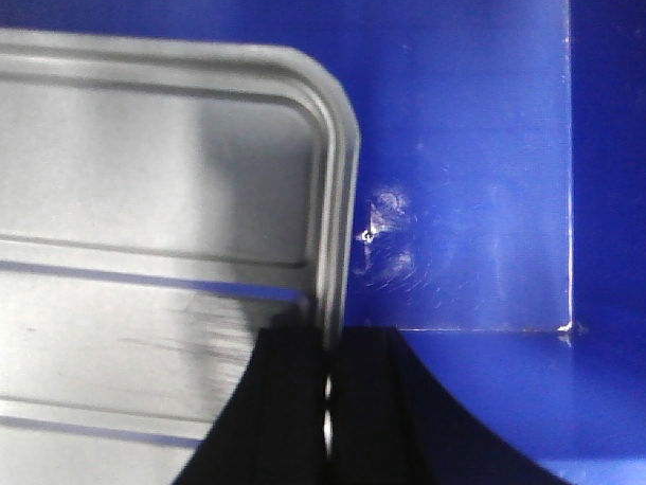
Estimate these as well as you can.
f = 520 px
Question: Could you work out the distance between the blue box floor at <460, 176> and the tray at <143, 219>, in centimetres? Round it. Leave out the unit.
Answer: 23

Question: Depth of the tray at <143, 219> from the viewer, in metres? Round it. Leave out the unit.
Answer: 0.13

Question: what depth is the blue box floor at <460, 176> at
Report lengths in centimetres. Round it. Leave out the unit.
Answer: 32

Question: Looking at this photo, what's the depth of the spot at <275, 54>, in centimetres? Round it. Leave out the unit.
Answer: 11

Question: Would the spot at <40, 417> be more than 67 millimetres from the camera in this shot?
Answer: Yes.

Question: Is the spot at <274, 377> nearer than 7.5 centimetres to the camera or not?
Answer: No.

